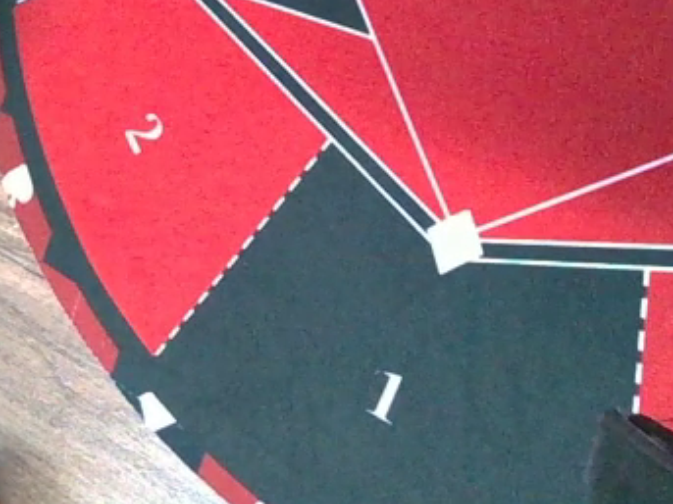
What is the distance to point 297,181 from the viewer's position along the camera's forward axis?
0.727 feet

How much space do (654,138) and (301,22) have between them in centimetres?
9.9

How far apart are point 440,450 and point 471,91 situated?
94mm

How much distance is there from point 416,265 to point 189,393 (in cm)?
8.2

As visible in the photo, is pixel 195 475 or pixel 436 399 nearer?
pixel 436 399

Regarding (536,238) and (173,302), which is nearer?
(536,238)

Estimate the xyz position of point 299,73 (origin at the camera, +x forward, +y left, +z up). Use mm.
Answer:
(220, 11, 52)

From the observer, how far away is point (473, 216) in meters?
0.204

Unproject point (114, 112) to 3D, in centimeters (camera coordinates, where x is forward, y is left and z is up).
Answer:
(24.5, 7.3, 4.6)

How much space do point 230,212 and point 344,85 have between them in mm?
51

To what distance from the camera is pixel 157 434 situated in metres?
0.241

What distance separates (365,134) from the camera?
21.4 centimetres

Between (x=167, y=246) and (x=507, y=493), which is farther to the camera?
(x=167, y=246)

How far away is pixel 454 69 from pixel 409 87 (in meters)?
0.013

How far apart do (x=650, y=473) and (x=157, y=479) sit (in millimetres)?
187

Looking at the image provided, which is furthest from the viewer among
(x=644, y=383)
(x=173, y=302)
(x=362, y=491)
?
(x=173, y=302)

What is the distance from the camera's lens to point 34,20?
10.15 inches

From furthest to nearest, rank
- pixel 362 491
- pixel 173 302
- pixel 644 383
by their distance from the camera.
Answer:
pixel 173 302, pixel 362 491, pixel 644 383

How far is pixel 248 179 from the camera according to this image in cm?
22.8

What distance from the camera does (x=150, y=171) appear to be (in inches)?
9.46

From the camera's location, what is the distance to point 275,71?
0.223 metres

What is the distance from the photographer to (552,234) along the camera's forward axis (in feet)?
0.646

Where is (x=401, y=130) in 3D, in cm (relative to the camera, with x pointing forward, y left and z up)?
(21.0, -1.7, 3.3)
